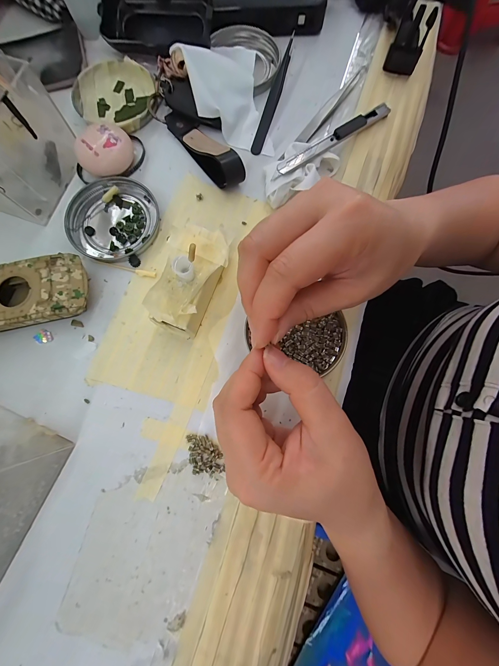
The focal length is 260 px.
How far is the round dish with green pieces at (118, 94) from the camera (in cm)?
25.9
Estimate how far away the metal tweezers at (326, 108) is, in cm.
25.7
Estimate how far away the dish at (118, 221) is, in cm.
23.4
